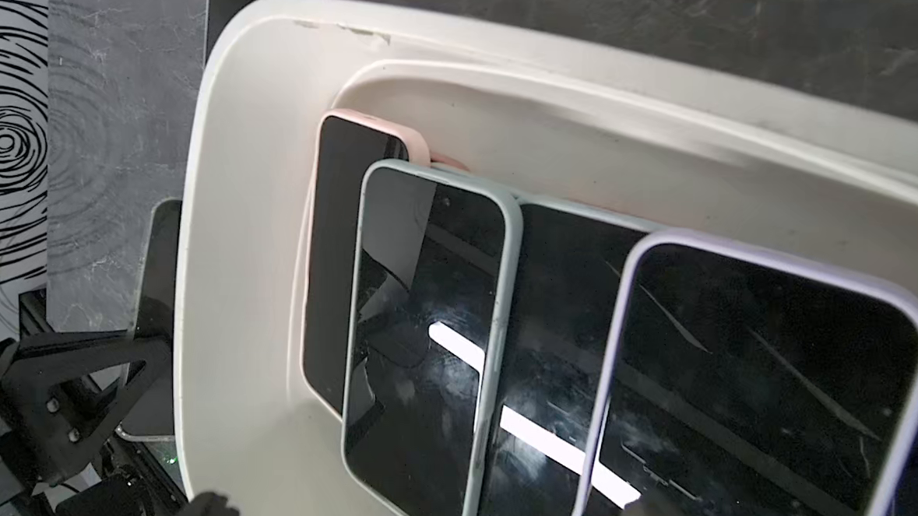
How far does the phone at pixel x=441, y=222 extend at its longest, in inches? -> 5.8 in
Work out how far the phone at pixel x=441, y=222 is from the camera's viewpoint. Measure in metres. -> 0.204 m
